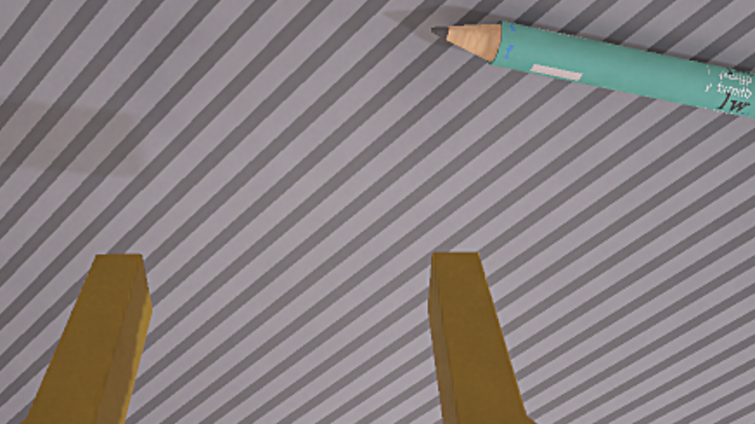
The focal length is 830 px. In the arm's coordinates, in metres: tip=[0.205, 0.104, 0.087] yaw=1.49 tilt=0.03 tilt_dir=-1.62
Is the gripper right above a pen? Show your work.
Pen: pixel (728, 90)
Where the gripper would land: (299, 178)
Gap right in the image ≈ 0.095 m
Gap up in the image ≈ 0.030 m
Image right, in the arm's axes = (cos(yaw), sin(yaw)) = (cos(1.49), sin(1.49)) = (0.081, 0.997)
Image up, in the arm's axes = (-sin(yaw), cos(yaw)) = (-0.997, 0.081)
Move = gap right · image right + gap up · image up = 0.095 · (0.081, 0.997) + 0.030 · (-0.997, 0.081) = (-0.022, 0.097) m
Goal = tip + move = (0.205, 0.104) + (-0.022, 0.097) = (0.183, 0.201) m
Distance to move = √((-0.022)² + 0.097²) = 0.099 m
Lined up (within 0.02 m)? 0.099 ≥ 0.02, so no
